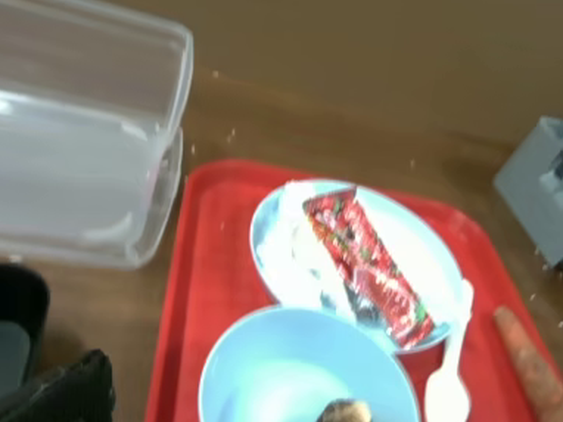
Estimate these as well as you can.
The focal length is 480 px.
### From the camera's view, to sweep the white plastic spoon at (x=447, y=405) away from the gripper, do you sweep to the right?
yes

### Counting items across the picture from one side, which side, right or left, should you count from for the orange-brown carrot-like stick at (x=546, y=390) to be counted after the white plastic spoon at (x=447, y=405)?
left

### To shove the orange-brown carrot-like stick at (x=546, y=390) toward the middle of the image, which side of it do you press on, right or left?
right

